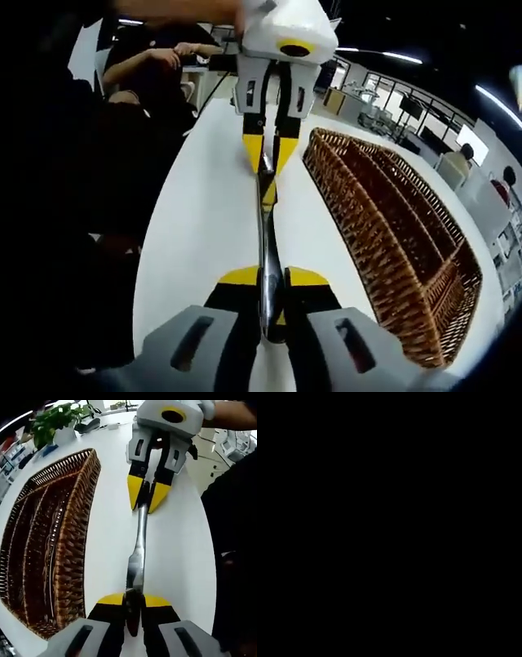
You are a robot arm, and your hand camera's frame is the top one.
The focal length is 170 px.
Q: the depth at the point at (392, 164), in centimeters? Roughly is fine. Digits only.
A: 26
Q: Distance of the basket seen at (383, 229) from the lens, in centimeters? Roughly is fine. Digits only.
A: 12
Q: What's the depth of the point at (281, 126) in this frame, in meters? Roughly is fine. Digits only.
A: 0.18
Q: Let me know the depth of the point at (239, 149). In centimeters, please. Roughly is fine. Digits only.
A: 25
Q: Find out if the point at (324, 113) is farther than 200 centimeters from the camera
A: Yes
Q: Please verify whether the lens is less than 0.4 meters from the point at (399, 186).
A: Yes
